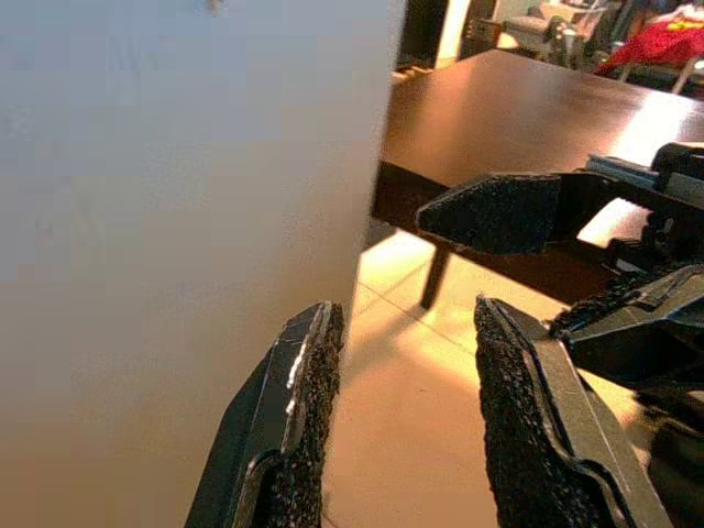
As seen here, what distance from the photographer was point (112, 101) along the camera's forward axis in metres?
0.19

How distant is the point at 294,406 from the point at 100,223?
17.7 centimetres

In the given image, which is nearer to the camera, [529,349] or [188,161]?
[529,349]

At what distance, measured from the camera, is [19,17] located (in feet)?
0.49

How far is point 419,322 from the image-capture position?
1.19m

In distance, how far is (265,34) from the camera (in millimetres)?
230

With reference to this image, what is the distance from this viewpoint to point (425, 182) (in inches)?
16.31

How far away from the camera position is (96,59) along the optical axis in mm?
174

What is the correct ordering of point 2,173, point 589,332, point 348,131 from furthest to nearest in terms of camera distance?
point 348,131
point 2,173
point 589,332

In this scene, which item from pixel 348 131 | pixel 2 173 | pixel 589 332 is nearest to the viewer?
pixel 589 332

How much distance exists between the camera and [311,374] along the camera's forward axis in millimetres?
84

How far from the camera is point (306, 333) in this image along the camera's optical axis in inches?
3.61

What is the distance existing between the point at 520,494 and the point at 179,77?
0.691ft

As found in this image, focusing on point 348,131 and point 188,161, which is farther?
point 348,131

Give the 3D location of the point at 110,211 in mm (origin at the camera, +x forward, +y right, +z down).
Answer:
(209, -115, -24)

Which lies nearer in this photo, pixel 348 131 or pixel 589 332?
pixel 589 332

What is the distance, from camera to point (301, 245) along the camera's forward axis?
0.34 meters

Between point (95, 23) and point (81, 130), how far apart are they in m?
0.04

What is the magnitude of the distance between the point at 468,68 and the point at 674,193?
804 millimetres

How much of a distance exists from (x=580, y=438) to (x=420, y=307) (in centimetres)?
119.0

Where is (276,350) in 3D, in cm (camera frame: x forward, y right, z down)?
(8.6, -1.5, 1.7)

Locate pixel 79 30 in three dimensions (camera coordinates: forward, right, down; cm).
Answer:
(16.6, -10.3, -8.6)

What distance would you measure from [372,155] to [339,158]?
0.04m
